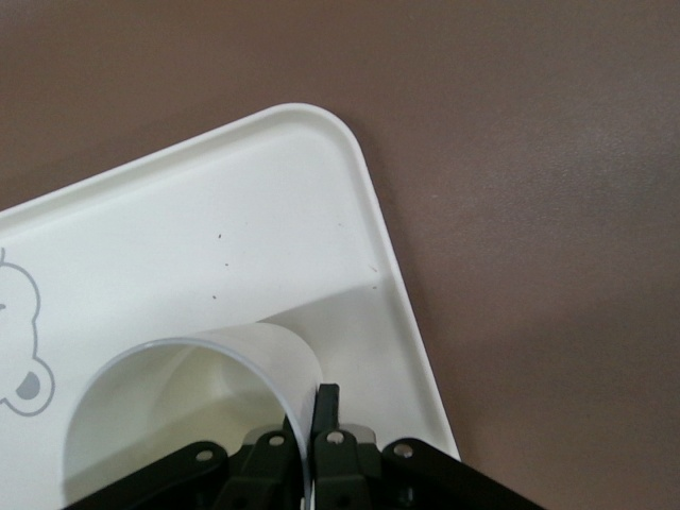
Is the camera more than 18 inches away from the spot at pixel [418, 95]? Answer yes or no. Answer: No.
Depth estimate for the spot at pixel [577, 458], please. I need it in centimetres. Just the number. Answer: 18.0
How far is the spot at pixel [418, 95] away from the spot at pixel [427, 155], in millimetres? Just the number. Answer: 29
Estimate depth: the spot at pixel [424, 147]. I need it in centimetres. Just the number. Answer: 19.1
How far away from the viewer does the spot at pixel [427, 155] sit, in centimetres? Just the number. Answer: 19.1
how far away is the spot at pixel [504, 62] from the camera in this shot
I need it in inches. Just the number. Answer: 7.3
